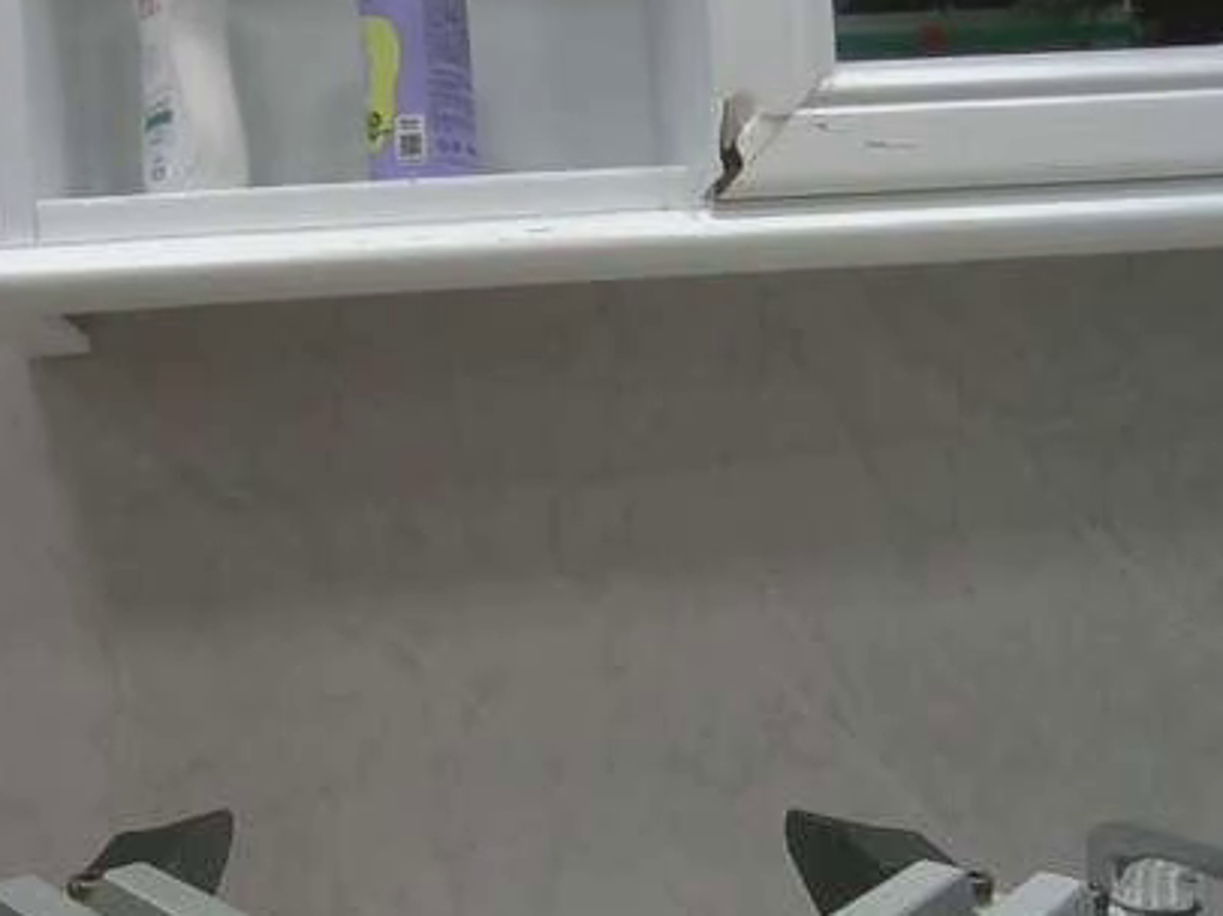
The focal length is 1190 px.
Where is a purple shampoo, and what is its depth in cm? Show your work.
Position in the image: (414, 34)
Opposite edges: (361, 36), (469, 27)
Size in pixels = √((469 − 361)² + (36 − 27)²) = 108 px
Actual size ≈ 4.3 cm
Distance from the camera = focal length × actual size / size in pixels = 1190 × 4.3 / 108 = 47.4 cm
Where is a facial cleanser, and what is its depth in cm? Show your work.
Position in the image: (179, 22)
Opposite edges: (136, 23), (226, 16)
Size in pixels = √((226 − 136)² + (23 − 16)²) = 90 px
Actual size ≈ 3.6 cm
Distance from the camera = focal length × actual size / size in pixels = 1190 × 3.6 / 90 = 47.6 cm
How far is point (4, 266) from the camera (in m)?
0.43
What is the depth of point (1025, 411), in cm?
57.0
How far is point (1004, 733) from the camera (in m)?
0.57
